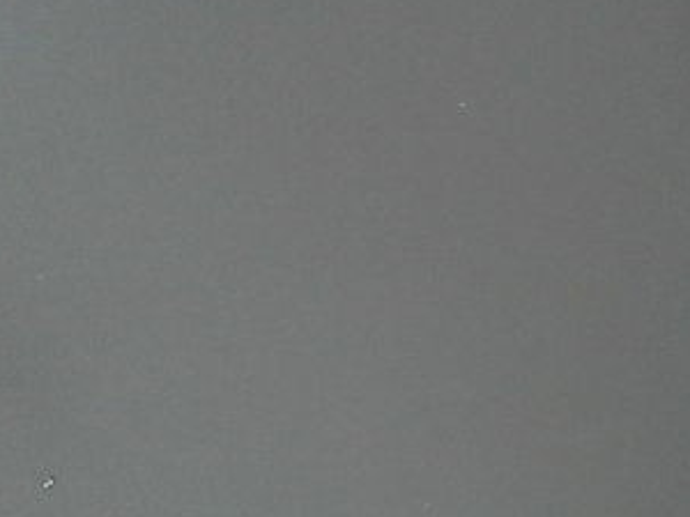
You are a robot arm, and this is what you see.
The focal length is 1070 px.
The camera sees the point at (297,148) at a depth of 13.6 inches.
Measured from the camera, the point at (564,286) is 13.0 inches away.
The camera's distance to the point at (550,196) comes out to 13.1 inches.
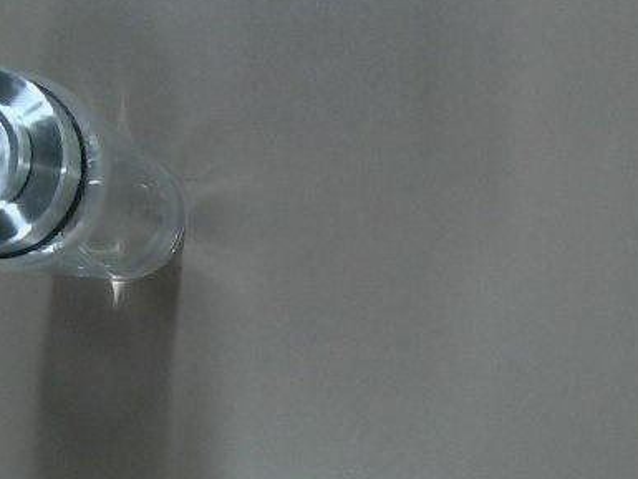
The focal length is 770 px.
The camera sees the point at (20,325) at a depth of 14.2 inches.
Measured from the camera, the point at (637,121) is 14.7 inches away.
The camera's distance to the point at (597,136) comes out to 14.7 inches.
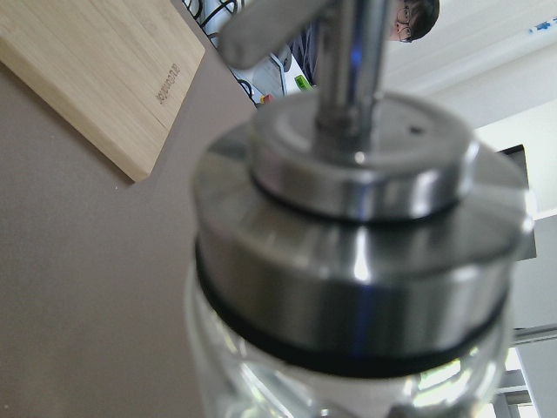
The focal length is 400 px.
The camera sees the point at (145,67) at a depth of 15.1 inches.
Measured from the camera, the point at (252,201) is 11.9 inches away.
The camera's distance to the point at (285,337) comes out to 10.2 inches.
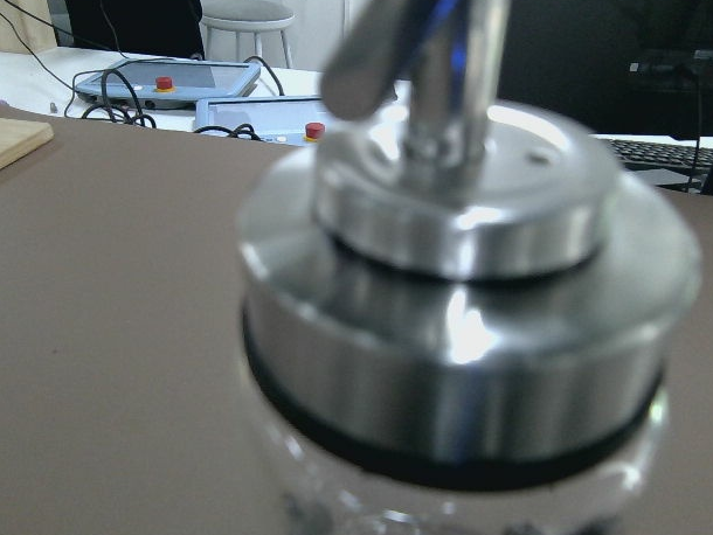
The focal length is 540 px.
The camera sees the point at (414,381) at a depth of 9.4 inches.
Measured from the camera, the point at (505,283) is 11.3 inches away.
The camera's distance to the point at (530,310) comes out to 10.9 inches.
